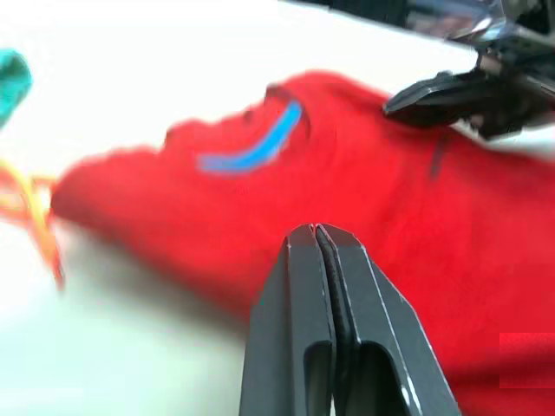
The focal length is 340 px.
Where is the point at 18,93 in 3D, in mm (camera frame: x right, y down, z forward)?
(-162, -73, 212)

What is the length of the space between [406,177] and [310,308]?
13.0 cm

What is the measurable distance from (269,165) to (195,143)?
43mm

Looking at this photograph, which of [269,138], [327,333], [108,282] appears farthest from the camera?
[269,138]

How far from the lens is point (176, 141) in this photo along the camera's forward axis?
179 mm

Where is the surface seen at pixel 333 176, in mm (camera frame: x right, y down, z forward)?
(27, -16, 165)

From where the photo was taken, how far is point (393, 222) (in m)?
0.14

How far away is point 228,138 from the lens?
0.19m

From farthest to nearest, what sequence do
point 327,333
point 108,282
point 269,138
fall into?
point 269,138
point 108,282
point 327,333

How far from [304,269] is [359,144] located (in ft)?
0.44

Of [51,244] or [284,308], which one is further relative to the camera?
[51,244]

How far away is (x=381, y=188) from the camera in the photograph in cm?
16.0

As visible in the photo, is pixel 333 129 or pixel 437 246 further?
pixel 333 129

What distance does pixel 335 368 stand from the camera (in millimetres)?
61

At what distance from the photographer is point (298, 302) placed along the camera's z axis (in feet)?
0.20

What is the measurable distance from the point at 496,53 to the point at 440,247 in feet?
0.48

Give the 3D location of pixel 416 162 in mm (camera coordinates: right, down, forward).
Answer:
(76, -25, 185)

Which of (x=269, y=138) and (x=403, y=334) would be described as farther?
(x=269, y=138)

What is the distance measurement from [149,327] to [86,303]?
0.084 ft

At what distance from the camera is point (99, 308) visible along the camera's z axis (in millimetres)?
120

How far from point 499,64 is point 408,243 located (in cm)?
15.0

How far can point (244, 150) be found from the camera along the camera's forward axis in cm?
17.8

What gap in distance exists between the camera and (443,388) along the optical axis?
0.05m
